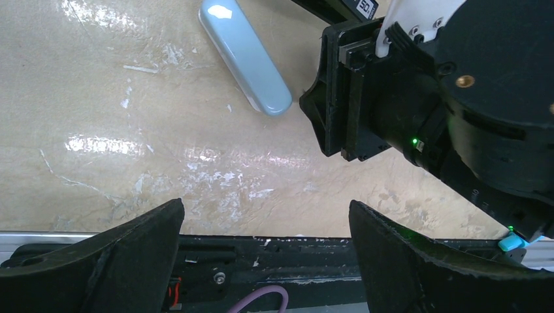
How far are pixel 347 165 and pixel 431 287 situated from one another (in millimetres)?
281

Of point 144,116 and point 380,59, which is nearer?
point 380,59

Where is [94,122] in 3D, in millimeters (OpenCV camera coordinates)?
(-159, -31, 236)

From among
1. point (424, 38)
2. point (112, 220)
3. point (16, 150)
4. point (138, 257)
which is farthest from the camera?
point (112, 220)

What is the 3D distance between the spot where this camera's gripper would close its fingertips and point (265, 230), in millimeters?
198

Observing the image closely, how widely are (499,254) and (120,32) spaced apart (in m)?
0.69

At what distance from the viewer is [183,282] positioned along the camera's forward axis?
310 mm

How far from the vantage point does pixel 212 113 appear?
0.27 meters

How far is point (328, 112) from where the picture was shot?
0.20 metres

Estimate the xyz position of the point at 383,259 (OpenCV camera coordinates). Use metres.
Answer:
(0.037, 0.036, 0.101)

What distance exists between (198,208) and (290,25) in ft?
0.67

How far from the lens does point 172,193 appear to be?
280 millimetres

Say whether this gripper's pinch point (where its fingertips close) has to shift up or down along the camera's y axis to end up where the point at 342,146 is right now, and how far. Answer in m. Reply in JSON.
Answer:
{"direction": "up", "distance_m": 0.034}

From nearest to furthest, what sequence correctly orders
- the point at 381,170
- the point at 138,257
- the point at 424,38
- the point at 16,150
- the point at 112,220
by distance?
the point at 138,257
the point at 424,38
the point at 16,150
the point at 112,220
the point at 381,170

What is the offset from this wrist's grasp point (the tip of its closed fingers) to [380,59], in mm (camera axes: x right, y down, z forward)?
(65, -81, 12)

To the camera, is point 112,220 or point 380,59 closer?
point 380,59

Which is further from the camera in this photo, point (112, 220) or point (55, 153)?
point (112, 220)

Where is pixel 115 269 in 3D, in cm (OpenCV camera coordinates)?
(-5.1, 3.4, 8.5)

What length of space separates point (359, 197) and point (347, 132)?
0.635 ft

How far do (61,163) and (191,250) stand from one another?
147 mm

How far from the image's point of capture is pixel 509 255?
540 millimetres

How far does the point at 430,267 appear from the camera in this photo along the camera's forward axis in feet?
0.23

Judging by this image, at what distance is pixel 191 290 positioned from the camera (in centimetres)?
31.7

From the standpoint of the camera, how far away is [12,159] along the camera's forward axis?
8.83 inches

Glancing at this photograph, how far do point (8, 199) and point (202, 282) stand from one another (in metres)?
0.19

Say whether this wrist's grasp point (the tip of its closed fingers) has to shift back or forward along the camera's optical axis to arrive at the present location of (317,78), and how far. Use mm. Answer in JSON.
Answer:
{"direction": "forward", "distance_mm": 66}

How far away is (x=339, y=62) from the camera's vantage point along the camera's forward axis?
0.553 ft
